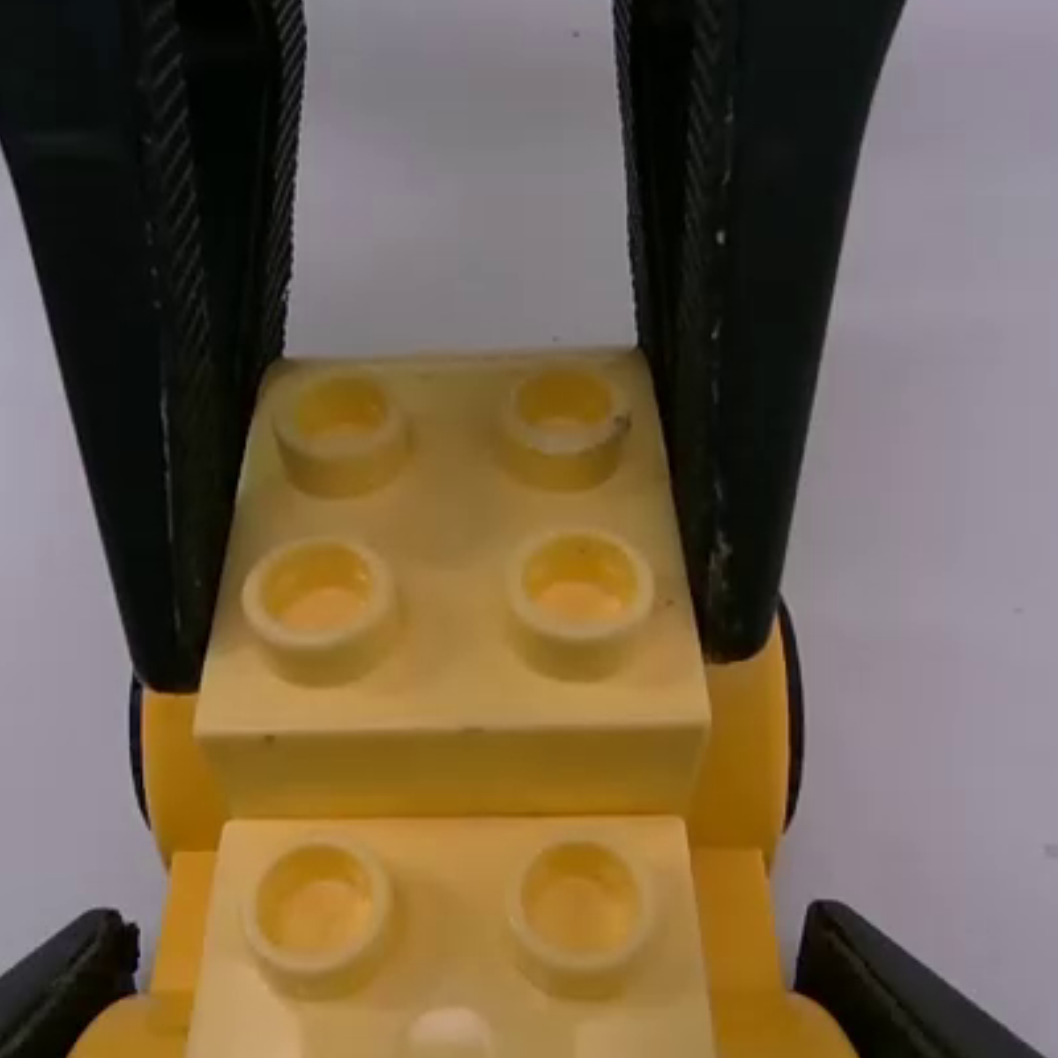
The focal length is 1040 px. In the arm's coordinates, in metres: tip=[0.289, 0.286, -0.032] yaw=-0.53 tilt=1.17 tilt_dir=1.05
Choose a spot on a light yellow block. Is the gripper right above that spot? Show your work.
Light yellow block: pixel (443, 1001)
Spot straight below the gripper: (468, 969)
Offset right in the picture: about -0.001 m
Offset up in the picture: about -0.014 m
Picture right, in the arm's axes = (cos(yaw), sin(yaw)) = (cos(-0.53), sin(-0.53)) = (0.863, -0.506)
Picture up, in the arm's axes = (-sin(yaw), cos(yaw)) = (0.506, 0.863)
Move = offset right * picture right + offset up * picture up = -0.001 * (0.863, -0.506) + (-0.014) * (0.506, 0.863) = (-0.008, -0.012) m
Goal = tip + move = (0.289, 0.286) + (-0.008, -0.012) = (0.281, 0.274) m
Length of the move = sqrt((-0.008)^2 + (-0.012)^2) = 0.014 m
Lined up (within 0.02 m)? 0.014 < 0.02, so yes
